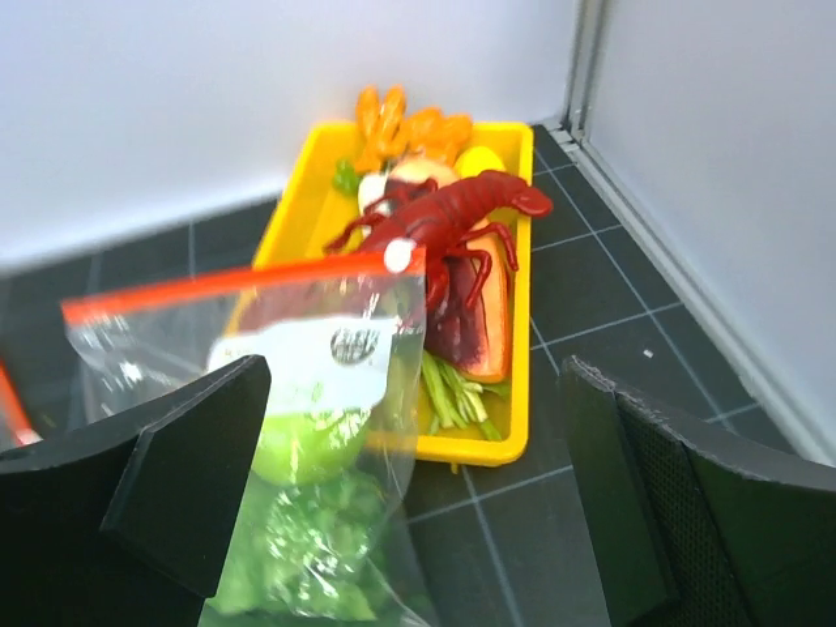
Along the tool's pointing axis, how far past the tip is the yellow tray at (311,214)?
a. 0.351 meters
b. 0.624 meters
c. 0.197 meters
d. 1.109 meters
a.

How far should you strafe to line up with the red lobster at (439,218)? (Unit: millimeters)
right 17 millimeters

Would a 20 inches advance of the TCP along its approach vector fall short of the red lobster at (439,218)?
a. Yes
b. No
b.

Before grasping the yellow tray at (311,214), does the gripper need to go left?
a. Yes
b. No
a.

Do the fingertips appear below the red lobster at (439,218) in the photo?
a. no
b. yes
b.

